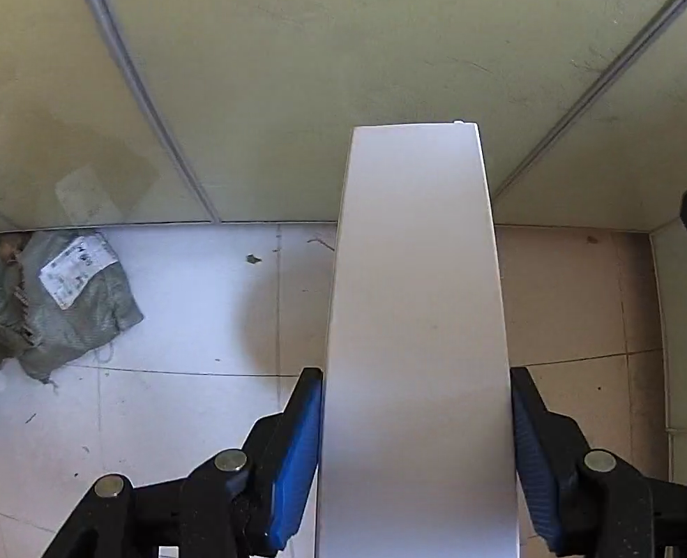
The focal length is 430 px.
the grey sack distance from lens:
0.50 meters
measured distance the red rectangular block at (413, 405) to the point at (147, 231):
red rectangular block not found
